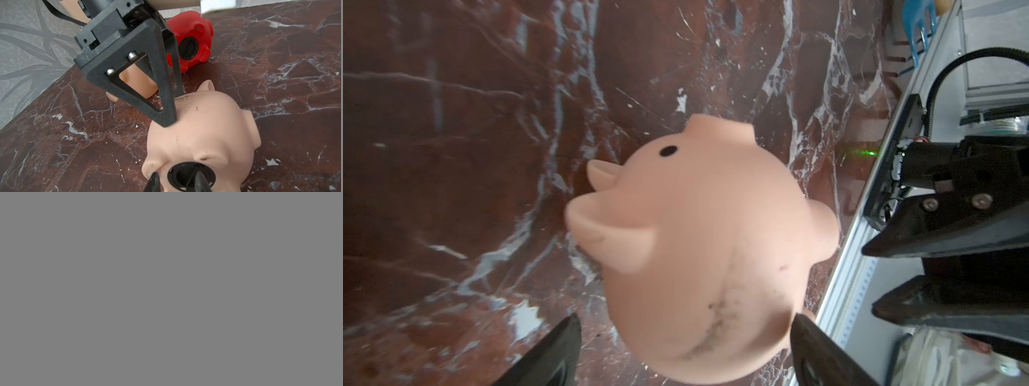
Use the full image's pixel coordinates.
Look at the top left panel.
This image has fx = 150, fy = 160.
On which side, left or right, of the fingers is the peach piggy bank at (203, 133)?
Right, that's it.
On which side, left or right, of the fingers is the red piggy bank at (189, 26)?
Right, that's it.
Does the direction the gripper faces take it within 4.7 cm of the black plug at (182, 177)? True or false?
True.
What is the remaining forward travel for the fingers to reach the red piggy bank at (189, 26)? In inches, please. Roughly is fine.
Still 9 in.
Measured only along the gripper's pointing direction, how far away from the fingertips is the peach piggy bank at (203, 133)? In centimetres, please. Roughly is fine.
About 3 cm.
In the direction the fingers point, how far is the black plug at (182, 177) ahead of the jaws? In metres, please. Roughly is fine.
About 0.02 m.
